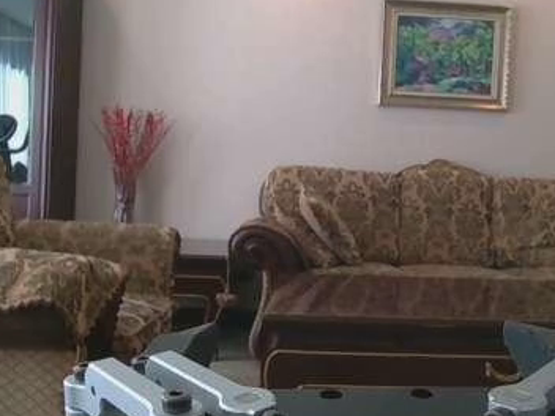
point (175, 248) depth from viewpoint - 2.33 m
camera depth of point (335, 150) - 3.65 m
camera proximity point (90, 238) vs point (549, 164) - Point (90, 238)
